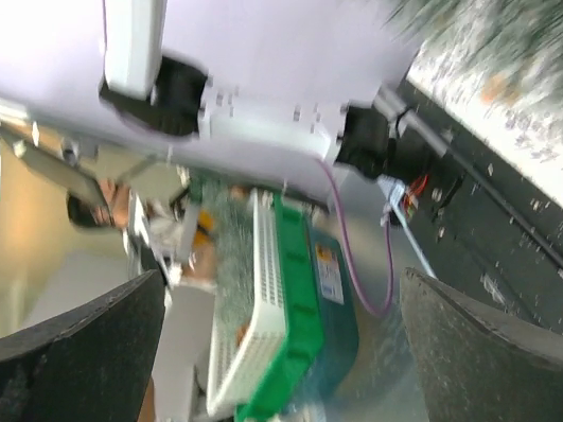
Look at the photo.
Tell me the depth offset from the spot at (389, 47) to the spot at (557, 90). -0.402 metres.
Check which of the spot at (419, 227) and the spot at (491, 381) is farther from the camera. The spot at (419, 227).
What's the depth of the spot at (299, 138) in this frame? 0.564 metres.
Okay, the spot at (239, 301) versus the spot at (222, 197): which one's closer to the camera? The spot at (239, 301).
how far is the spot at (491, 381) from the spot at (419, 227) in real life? 0.538 metres.
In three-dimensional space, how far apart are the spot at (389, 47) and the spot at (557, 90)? 0.455 metres.
